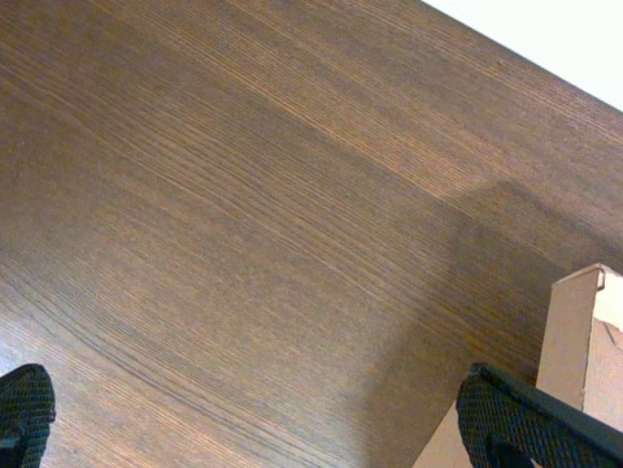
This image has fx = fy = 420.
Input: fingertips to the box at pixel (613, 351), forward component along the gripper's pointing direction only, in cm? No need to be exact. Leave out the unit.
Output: 18
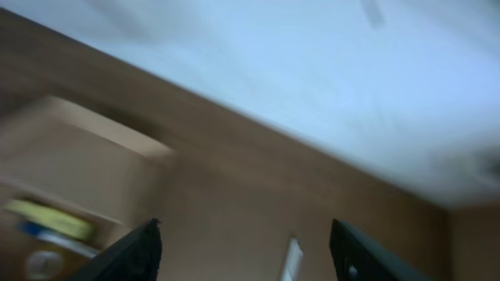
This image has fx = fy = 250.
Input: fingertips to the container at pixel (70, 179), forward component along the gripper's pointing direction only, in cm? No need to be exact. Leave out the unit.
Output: 22
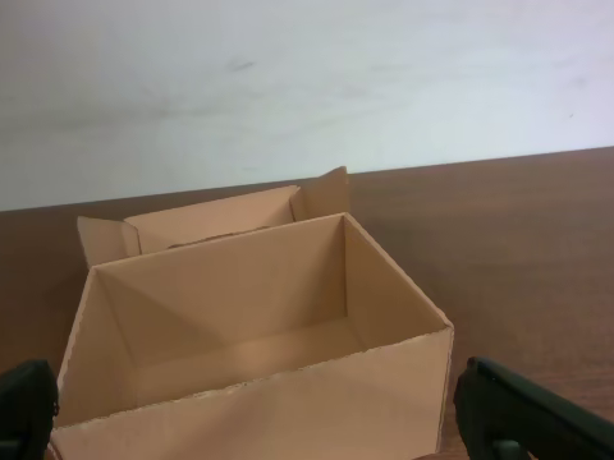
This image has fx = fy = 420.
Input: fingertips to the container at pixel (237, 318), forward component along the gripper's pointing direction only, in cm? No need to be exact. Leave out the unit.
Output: 20
